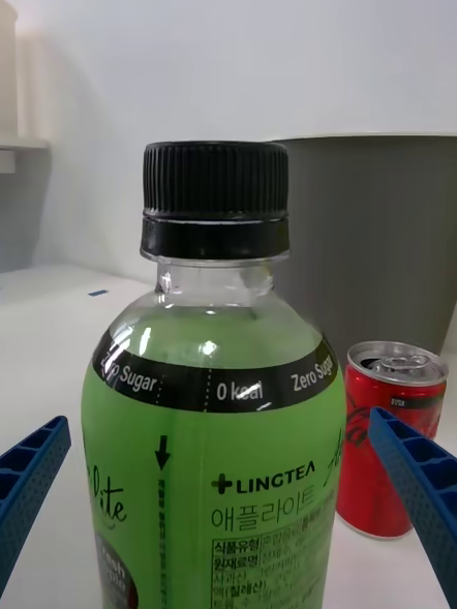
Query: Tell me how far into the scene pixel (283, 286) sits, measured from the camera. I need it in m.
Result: Approximately 0.343 meters
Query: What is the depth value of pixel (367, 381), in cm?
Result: Approximately 21.4 centimeters
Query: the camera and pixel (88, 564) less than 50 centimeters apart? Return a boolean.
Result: True
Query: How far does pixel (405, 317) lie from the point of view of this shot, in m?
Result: Approximately 0.315 meters
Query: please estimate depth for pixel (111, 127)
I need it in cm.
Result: Approximately 73.8 centimeters
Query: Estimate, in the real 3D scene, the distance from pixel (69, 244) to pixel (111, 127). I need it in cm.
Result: Approximately 28.2 centimeters
